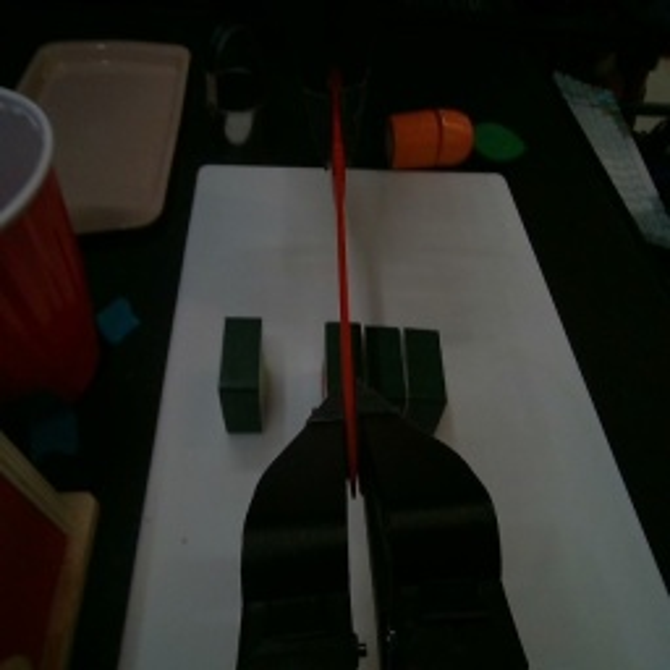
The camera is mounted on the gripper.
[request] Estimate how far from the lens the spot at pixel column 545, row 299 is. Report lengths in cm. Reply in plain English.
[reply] Close to 29.0 centimeters.
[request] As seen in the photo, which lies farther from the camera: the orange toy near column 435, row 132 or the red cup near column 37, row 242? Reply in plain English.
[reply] My answer is the orange toy.
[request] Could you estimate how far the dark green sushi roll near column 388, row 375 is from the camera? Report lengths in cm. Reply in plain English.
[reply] It's about 21.3 centimeters away.
